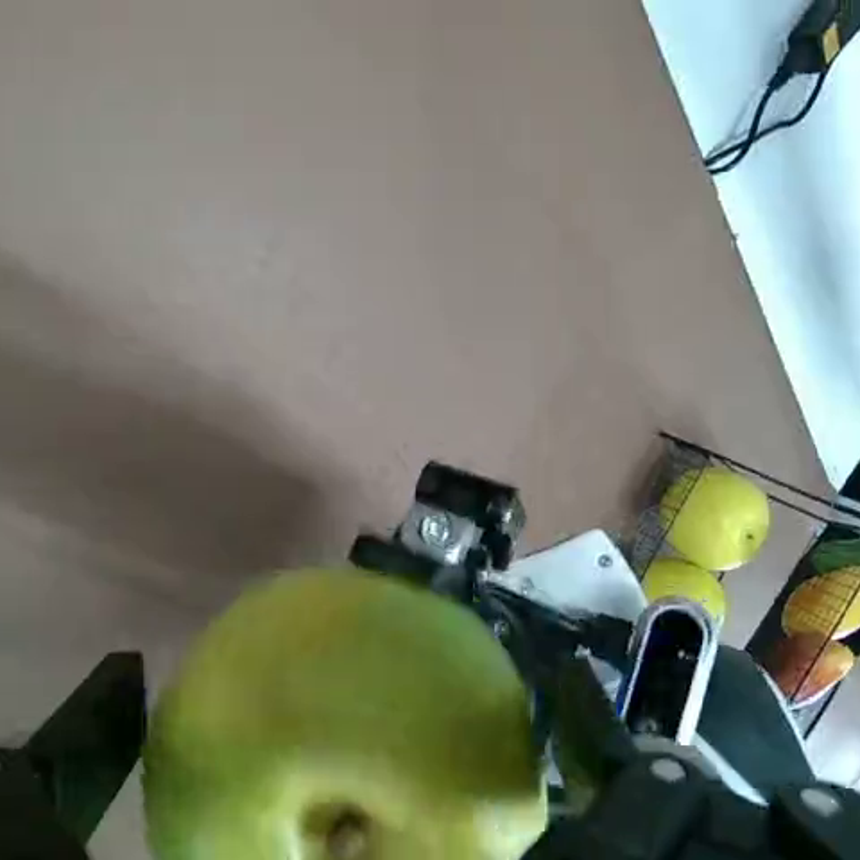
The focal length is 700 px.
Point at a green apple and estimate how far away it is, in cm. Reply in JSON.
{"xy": [344, 717], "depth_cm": 11.9}
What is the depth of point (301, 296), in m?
0.460
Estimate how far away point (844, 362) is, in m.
0.973
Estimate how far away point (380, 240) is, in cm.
47.9
